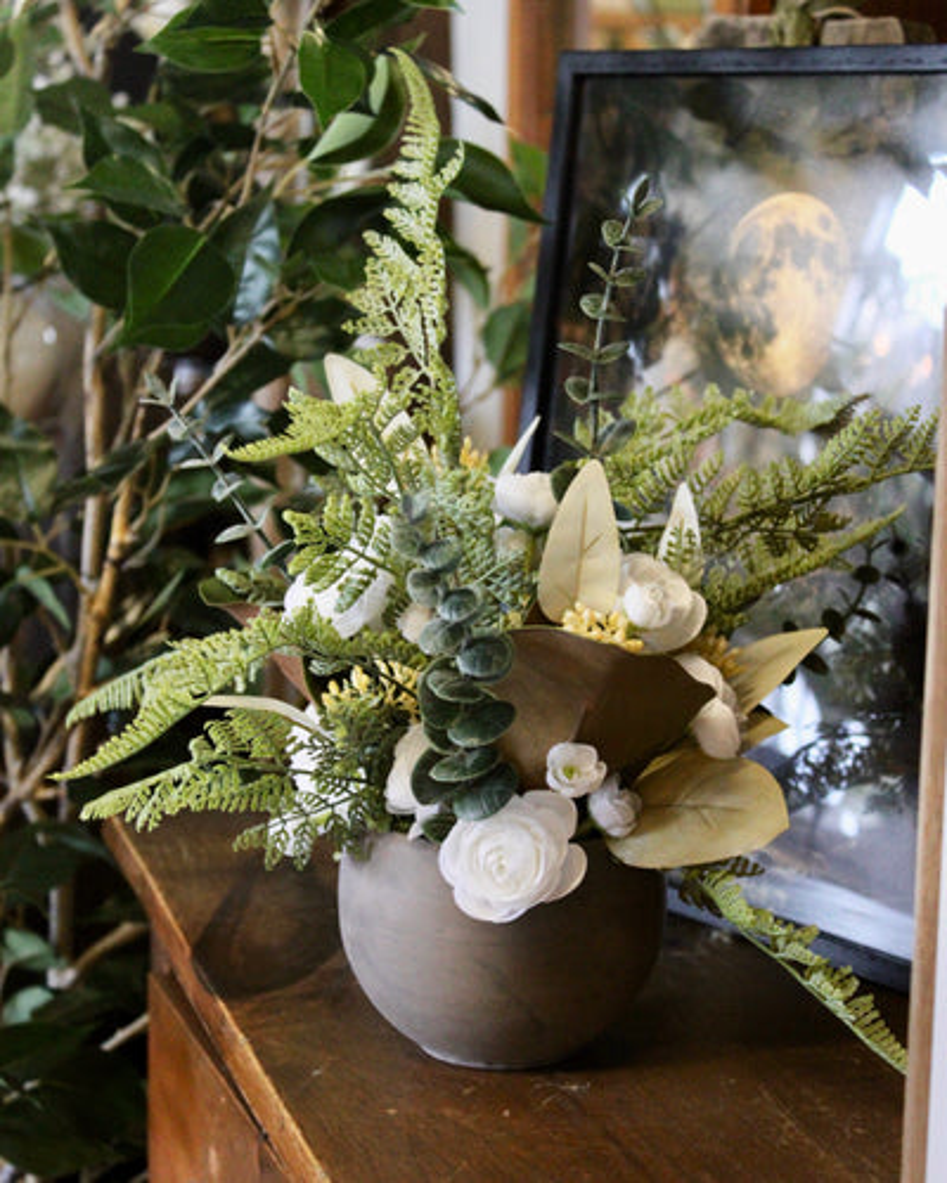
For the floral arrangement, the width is 0.42 m.
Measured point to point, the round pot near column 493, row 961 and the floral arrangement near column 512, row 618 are 0.17 m apart.
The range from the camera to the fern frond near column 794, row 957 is 1.06 m.
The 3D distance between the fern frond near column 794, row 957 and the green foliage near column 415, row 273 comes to 0.38 m.
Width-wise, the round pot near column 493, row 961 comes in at 0.15 m.
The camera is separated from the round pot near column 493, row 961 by 1.09 m.
